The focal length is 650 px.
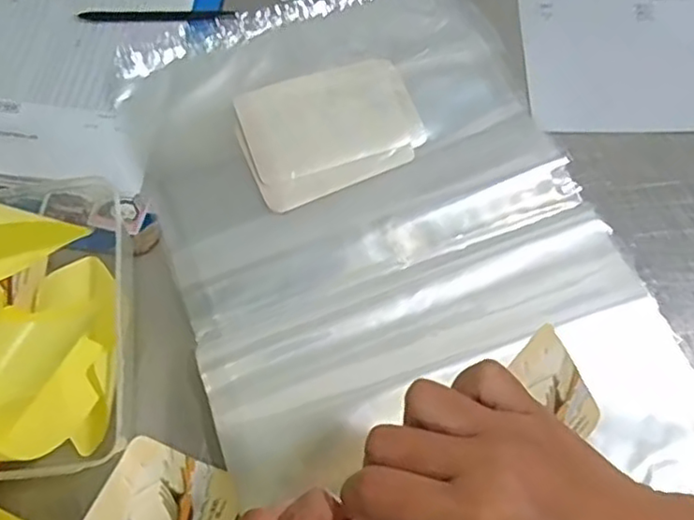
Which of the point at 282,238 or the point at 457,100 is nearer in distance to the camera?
the point at 282,238

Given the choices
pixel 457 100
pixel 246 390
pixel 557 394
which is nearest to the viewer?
pixel 557 394

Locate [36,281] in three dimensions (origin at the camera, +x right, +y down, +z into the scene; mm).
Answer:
(-219, 15, 461)

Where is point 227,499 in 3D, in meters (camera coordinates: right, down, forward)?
(-0.080, 0.160, 0.434)

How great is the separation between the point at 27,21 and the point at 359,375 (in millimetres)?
419

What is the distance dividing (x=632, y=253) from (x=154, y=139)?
1.281 feet

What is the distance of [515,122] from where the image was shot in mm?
548

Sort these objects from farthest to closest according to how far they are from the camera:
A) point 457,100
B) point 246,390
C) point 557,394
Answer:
1. point 457,100
2. point 246,390
3. point 557,394

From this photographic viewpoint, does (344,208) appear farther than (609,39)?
No

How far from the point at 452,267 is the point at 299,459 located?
7.02 inches

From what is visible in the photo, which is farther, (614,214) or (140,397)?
(614,214)

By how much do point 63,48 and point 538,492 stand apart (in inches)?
20.83

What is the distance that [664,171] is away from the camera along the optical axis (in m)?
0.538

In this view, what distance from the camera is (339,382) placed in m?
0.459

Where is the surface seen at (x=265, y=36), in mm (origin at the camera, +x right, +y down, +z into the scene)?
(-71, -196, 572)

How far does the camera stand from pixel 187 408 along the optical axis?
1.522 feet

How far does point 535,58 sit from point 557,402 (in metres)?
0.379

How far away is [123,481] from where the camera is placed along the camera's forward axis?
1.442ft

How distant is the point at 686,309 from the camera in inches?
19.30

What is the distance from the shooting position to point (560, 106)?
0.551 meters

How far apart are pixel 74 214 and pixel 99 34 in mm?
171

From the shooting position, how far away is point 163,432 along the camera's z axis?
456 millimetres

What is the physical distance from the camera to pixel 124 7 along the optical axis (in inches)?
22.86
